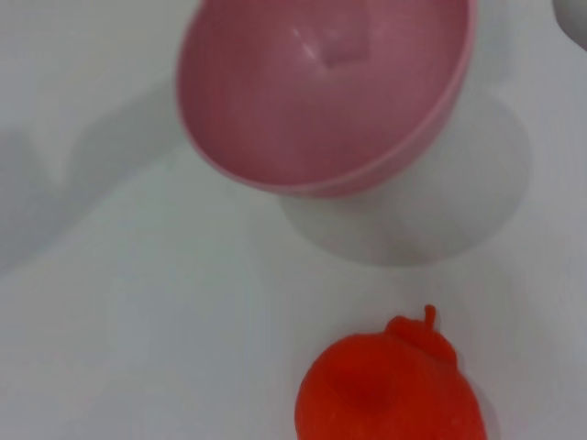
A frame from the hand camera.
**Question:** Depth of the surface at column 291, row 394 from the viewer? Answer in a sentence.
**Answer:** Its depth is about 29.4 cm.

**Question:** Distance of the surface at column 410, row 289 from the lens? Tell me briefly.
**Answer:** Roughly 30.9 cm.

